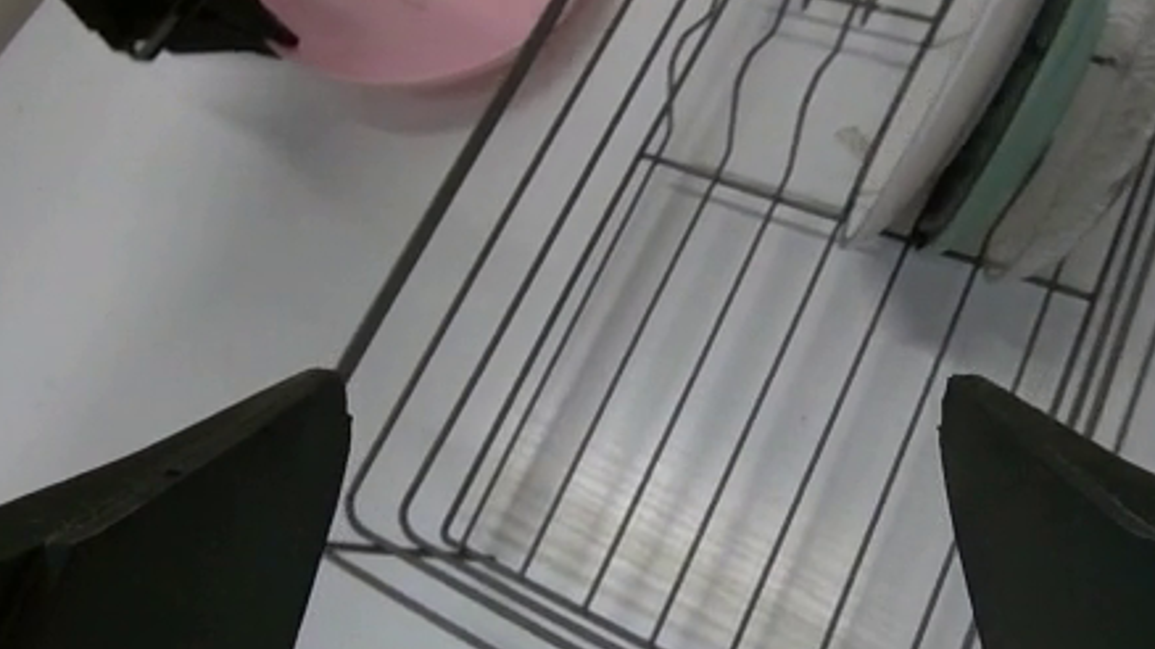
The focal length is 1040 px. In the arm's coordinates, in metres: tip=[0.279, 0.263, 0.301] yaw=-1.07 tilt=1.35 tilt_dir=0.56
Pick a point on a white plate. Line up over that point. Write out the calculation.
White plate: pixel (974, 35)
Where the gripper would land: (862, 638)
Offset right in the image ≈ 0.063 m
Offset up in the image ≈ 0.150 m
Image right, in the arm's axes = (cos(yaw), sin(yaw)) = (cos(-1.07), sin(-1.07)) = (0.480, -0.877)
Image up, in the arm's axes = (-sin(yaw), cos(yaw)) = (0.877, 0.480)
Move = offset right * image right + offset up * image up = 0.063 * (0.480, -0.877) + 0.150 * (0.877, 0.480) = (0.162, 0.017) m
Target = tip + move = (0.279, 0.263) + (0.162, 0.017) = (0.441, 0.280) m
Distance to move = sqrt(0.162^2 + 0.017^2) = 0.163 m
Lined up to begin with (within 0.02 m)? 0.163 >= 0.02, so no
